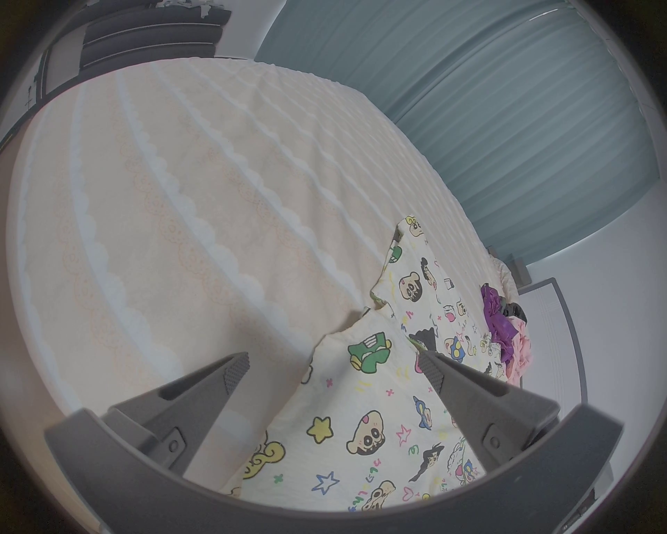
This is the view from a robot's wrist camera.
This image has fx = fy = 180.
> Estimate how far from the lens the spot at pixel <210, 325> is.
102mm.
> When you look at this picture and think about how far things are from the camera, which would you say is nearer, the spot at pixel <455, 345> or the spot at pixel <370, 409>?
The spot at pixel <370, 409>.
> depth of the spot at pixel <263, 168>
179mm.
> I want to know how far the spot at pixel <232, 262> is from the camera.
127mm.
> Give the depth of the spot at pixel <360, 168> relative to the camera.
312mm.
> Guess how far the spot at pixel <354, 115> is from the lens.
480mm.
